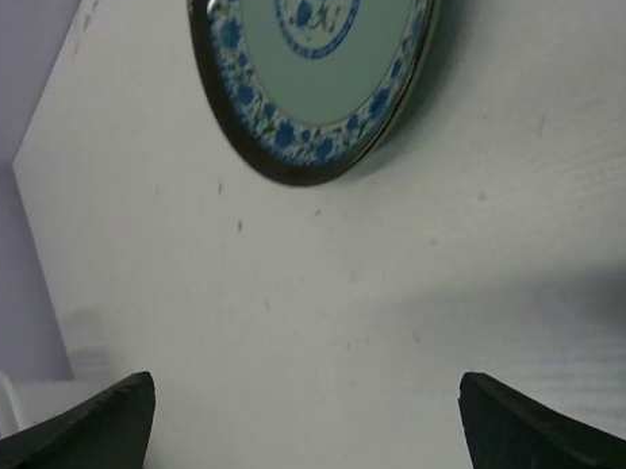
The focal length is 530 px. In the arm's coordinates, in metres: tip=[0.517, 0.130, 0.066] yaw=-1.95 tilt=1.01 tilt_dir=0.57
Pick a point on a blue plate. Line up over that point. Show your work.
Blue plate: pixel (311, 60)
Where the gripper would land: (472, 327)
Offset right in the image ≈ -0.086 m
Offset up in the image ≈ 0.096 m
Image right, in the arm's axes = (cos(yaw), sin(yaw)) = (cos(-1.95), sin(-1.95)) = (-0.370, -0.929)
Image up, in the arm's axes = (-sin(yaw), cos(yaw)) = (0.929, -0.370)
Move = offset right · image right + offset up · image up = -0.086 · (-0.370, -0.929) + 0.096 · (0.929, -0.370) = (0.121, 0.044) m
Target = tip + move = (0.517, 0.130) + (0.121, 0.044) = (0.638, 0.174) m
Distance to move = √(0.121² + 0.044²) = 0.129 m
Lined up before moving (within 0.02 m)? 0.129 ≥ 0.02, so no
